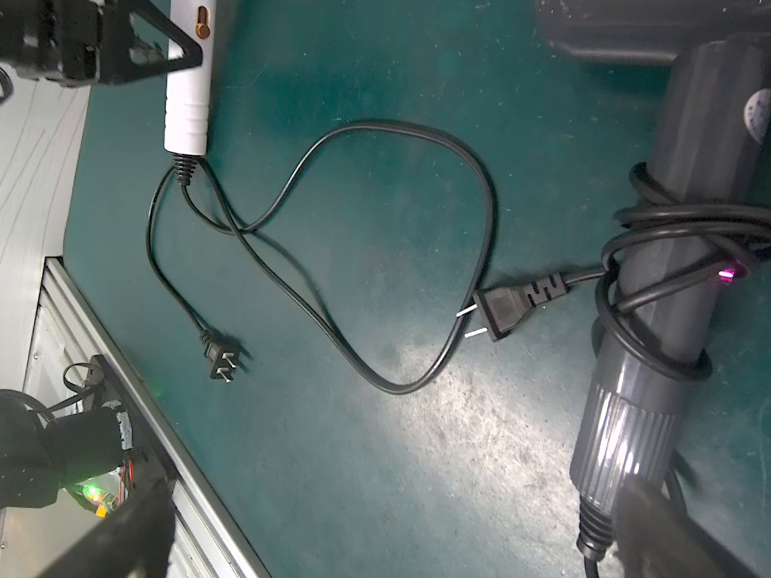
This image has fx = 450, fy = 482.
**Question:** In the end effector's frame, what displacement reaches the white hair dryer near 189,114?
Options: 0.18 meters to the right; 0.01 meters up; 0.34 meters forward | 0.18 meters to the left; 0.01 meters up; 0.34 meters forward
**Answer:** 0.18 meters to the left; 0.01 meters up; 0.34 meters forward

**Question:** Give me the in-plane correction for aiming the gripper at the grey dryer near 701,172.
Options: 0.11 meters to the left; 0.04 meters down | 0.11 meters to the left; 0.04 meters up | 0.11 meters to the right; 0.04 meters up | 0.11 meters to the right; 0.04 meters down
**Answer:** 0.11 meters to the right; 0.04 meters up

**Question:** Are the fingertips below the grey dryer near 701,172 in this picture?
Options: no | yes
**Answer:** yes

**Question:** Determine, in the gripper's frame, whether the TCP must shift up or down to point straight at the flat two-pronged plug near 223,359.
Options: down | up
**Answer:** down

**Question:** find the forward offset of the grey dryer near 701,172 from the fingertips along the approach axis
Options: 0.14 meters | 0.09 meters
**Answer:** 0.09 meters

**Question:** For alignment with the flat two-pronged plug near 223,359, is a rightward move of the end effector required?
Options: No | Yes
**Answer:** No

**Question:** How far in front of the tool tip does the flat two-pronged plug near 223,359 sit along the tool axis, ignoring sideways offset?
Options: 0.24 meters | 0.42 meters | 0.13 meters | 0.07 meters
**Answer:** 0.24 meters

